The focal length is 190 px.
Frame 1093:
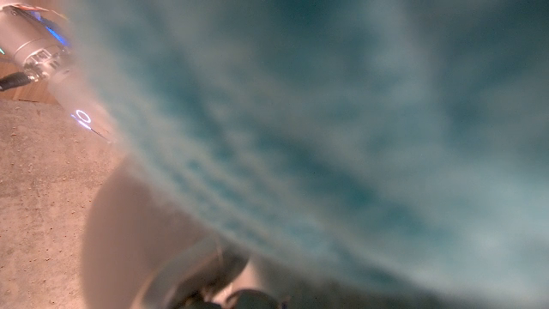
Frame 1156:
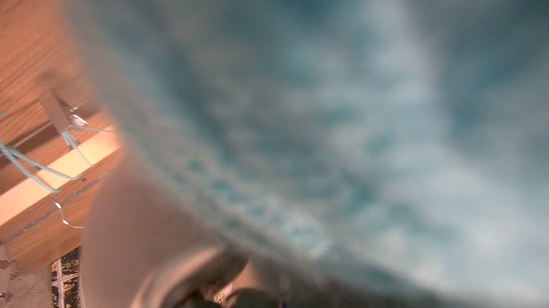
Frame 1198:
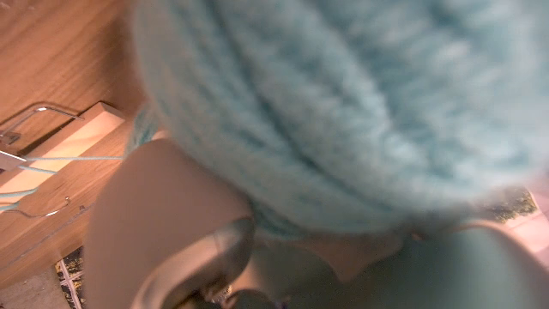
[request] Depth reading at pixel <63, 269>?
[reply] approximately 77.2 centimetres
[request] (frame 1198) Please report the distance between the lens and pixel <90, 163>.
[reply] approximately 28.4 centimetres
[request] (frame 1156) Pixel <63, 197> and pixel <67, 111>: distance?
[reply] approximately 30.1 centimetres
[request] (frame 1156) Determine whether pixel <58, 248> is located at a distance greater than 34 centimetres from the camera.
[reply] yes
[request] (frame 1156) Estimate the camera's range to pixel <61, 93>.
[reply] approximately 28.2 centimetres
